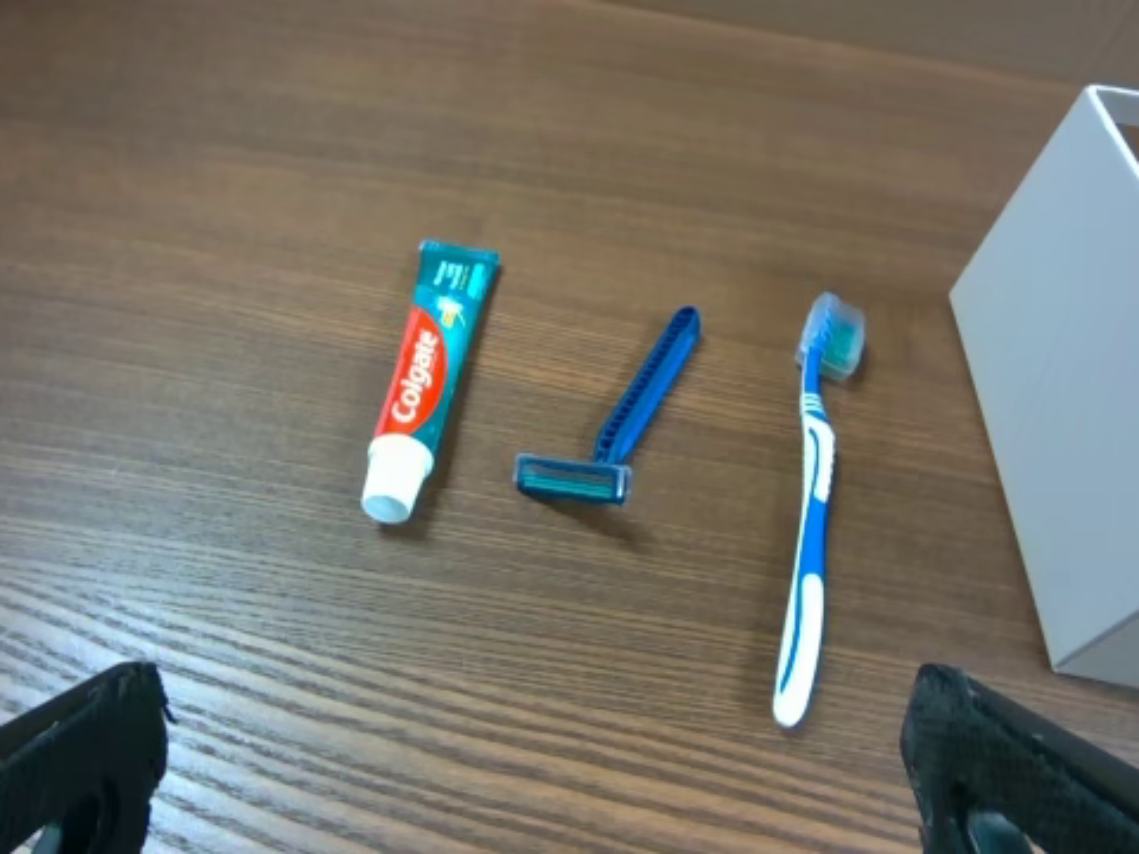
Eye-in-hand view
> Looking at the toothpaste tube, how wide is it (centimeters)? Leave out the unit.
2.2
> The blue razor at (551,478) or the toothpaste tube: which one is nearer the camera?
blue razor
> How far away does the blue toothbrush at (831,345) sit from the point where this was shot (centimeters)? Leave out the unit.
31.3
